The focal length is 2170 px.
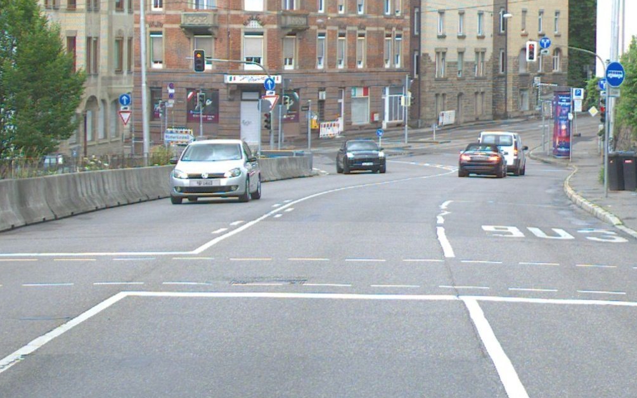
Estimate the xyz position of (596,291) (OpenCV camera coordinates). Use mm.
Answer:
(2923, 961, 22749)

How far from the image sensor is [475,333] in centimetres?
1740

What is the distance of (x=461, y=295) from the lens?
21.7 m

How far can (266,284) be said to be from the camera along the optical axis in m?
23.1

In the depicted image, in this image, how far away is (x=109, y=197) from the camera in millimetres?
46205

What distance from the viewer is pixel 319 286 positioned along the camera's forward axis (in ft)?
75.2

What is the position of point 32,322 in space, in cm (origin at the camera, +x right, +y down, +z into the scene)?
(-237, 102, 1819)

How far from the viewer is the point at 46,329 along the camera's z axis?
1734 centimetres

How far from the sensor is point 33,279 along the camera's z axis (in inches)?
923

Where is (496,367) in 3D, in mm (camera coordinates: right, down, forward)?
(1222, 1153, 14898)

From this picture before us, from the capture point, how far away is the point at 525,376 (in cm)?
1455

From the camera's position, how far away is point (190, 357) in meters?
15.4
